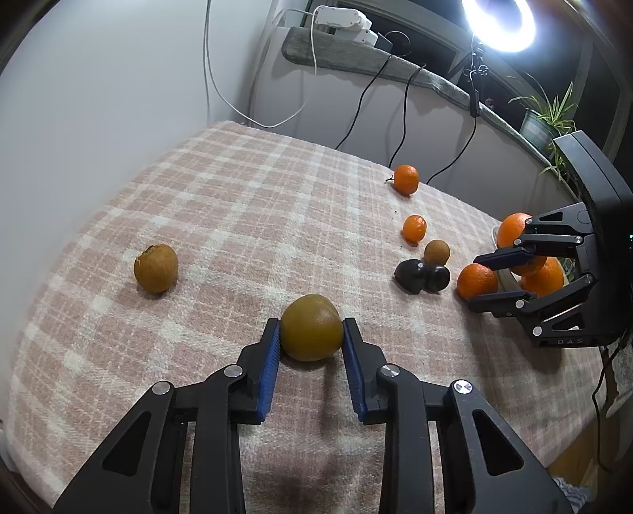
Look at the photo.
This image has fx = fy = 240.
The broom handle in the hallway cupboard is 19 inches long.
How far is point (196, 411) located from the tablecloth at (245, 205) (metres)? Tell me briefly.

Best guess: 0.162 metres.

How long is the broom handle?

19 inches

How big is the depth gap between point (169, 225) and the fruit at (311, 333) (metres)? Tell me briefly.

Estimated 0.049 metres.

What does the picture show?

A gripper's two fingers are around a round greenish-brown fruit on a checked cloth, with other fruit, a second gripper and a lit ring lamp beyond.

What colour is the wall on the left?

The wall on the left is white.

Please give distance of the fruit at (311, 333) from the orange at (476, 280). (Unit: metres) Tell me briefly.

About 0.149 metres, straight-line.

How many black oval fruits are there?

Two

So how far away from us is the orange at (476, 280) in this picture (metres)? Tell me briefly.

Around 0.165 metres.

